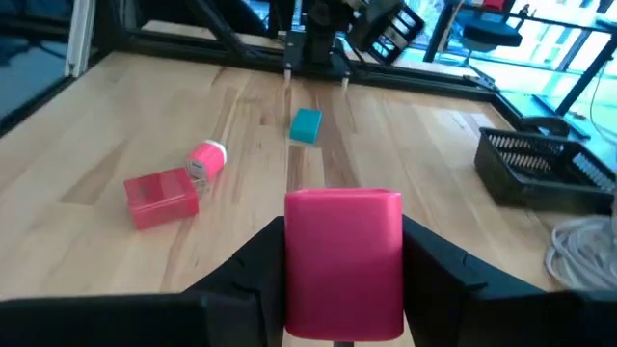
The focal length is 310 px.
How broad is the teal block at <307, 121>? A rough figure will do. 4 cm
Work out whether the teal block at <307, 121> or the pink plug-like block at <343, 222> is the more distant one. The teal block
